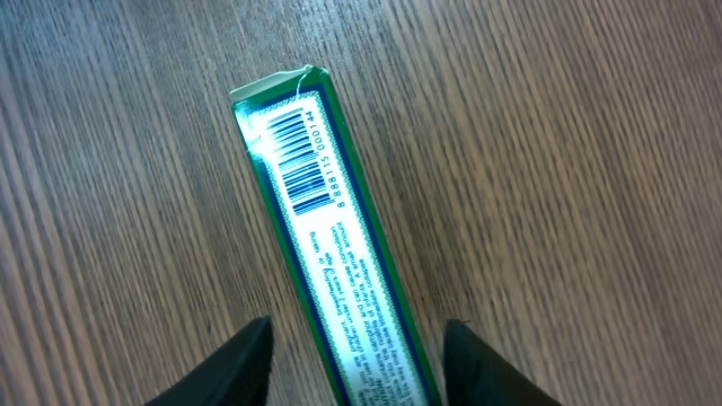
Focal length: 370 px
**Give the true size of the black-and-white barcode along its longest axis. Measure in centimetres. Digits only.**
2.2

